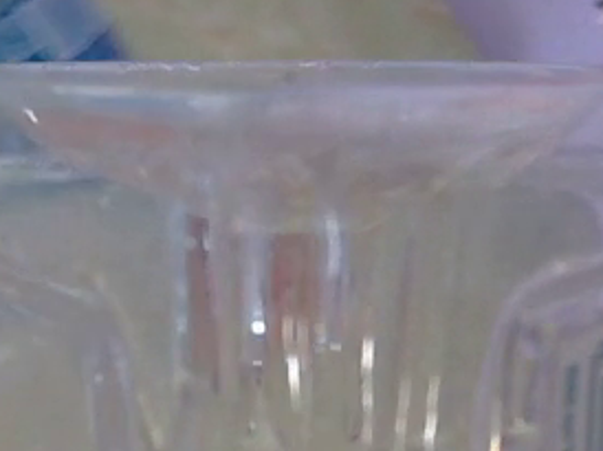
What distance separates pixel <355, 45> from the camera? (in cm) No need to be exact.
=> 49 centimeters
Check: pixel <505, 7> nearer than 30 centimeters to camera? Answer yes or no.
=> no
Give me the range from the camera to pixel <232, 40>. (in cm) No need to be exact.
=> 41 centimeters
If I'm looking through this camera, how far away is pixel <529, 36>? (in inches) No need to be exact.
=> 24 inches
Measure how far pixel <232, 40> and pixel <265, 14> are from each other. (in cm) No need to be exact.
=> 3 centimeters
